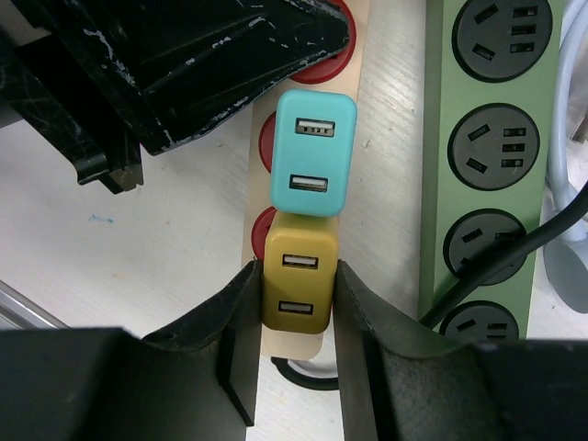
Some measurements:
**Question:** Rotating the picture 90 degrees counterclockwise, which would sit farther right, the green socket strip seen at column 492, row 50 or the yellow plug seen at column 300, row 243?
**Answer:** the yellow plug

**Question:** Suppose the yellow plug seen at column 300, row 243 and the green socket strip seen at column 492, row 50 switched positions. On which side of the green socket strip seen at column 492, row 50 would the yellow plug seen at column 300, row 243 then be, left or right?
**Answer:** right

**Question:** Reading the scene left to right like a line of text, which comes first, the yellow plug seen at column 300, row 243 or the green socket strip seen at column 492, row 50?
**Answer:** the yellow plug

